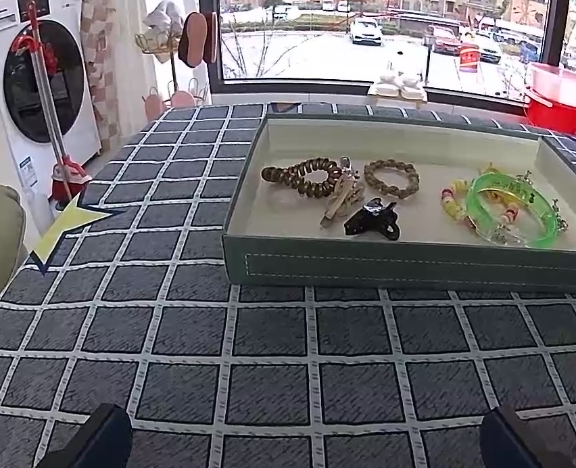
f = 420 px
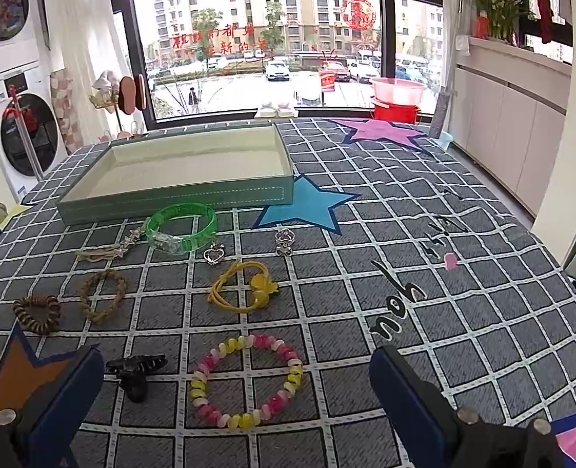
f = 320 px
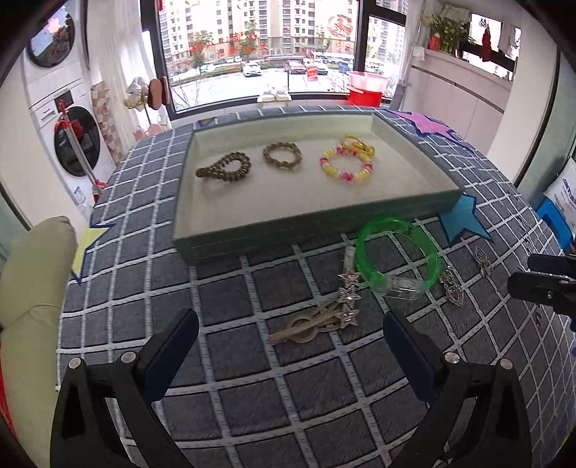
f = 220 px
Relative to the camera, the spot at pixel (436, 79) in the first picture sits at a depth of 198.2 centimetres.
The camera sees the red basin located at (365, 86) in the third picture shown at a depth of 141.6 centimetres.
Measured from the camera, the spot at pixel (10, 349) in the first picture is 20.3 centimetres away.
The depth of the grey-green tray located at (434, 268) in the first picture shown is 22.6 centimetres.
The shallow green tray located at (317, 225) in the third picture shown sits 16.7 centimetres from the camera.
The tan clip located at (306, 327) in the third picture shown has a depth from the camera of 13.7 centimetres.
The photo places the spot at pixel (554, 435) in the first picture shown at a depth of 15.0 centimetres.
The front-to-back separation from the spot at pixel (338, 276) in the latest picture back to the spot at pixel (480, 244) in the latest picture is 2.7 centimetres.
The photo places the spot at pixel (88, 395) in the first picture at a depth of 17.9 centimetres.
